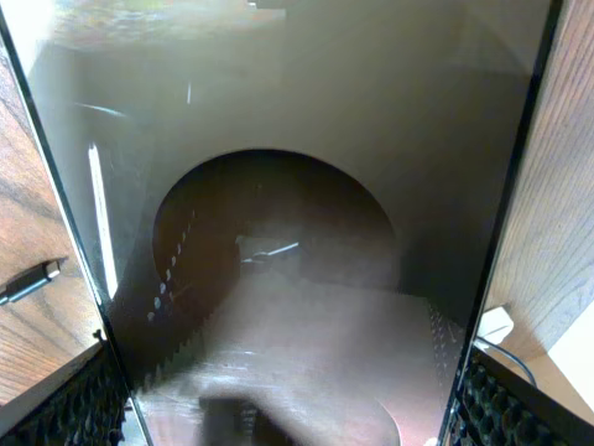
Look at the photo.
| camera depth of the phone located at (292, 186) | 7.8 centimetres. |
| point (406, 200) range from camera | 7.9 centimetres. |
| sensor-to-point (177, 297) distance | 8.4 centimetres. |
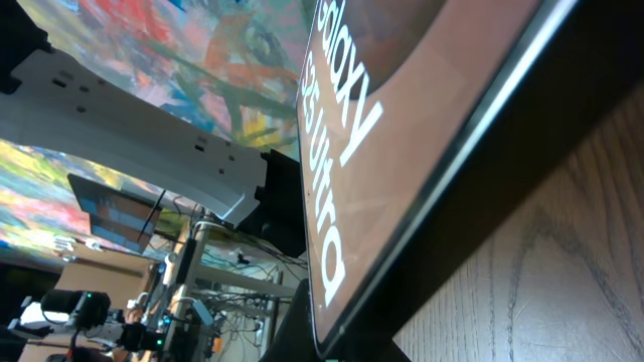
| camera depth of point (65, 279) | 319.1 centimetres. |
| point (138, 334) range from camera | 114.9 centimetres. |
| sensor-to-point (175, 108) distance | 118.3 centimetres. |
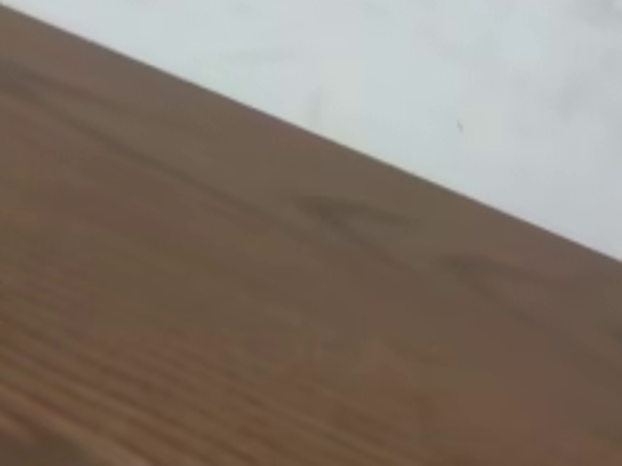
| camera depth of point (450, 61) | 58.7 centimetres. |
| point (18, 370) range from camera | 33.1 centimetres. |
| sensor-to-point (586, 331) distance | 52.3 centimetres. |
